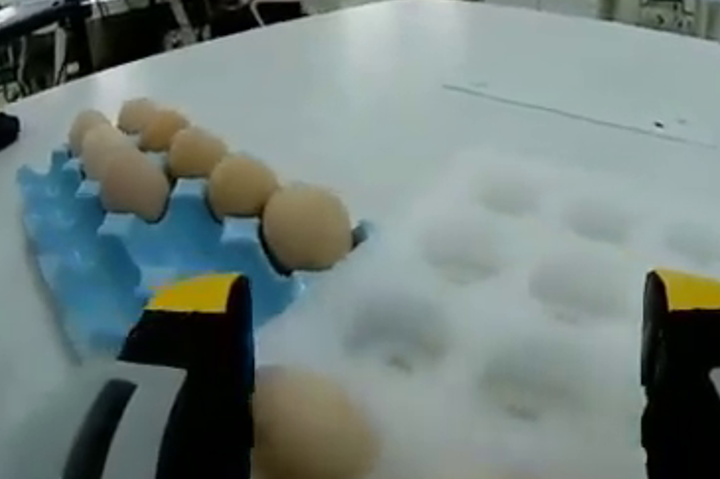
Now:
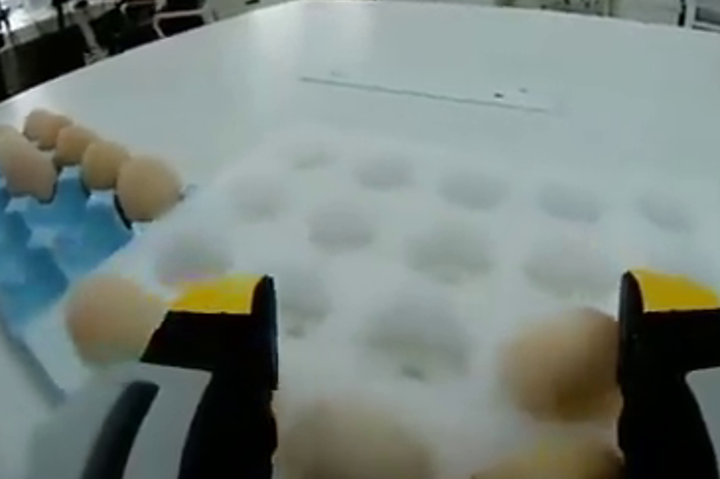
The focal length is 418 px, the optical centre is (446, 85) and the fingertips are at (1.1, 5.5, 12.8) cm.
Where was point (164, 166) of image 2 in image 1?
[331, 199]
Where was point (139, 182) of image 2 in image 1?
[297, 218]
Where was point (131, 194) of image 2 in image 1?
[285, 229]
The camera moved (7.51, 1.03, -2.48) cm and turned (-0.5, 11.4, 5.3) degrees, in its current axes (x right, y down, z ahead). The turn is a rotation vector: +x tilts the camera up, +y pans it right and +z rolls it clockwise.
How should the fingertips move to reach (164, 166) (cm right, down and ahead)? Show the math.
Same point in image 1: (331, 199)
Lens distortion: too large to triangulate
Depth by eye ≈ 19.3 cm
Right of the camera ≈ -15.9 cm
Down from the camera ≈ 4.6 cm
Offset = (right, down, depth) - fingertips = (-15.9, 4.6, 19.3) - (1.1, 5.5, 12.8) = (-17.0, -0.9, 6.5) cm
Between the fingers? no
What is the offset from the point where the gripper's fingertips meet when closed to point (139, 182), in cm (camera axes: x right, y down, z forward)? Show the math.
Same point in image 1: (297, 218)
Lens distortion: too large to triangulate
Depth by eye ≈ 17.8 cm
Right of the camera ≈ -16.8 cm
Down from the camera ≈ 5.3 cm
Offset = (right, down, depth) - fingertips = (-16.8, 5.3, 17.8) - (1.1, 5.5, 12.8) = (-17.9, -0.2, 5.0) cm
Between the fingers? no
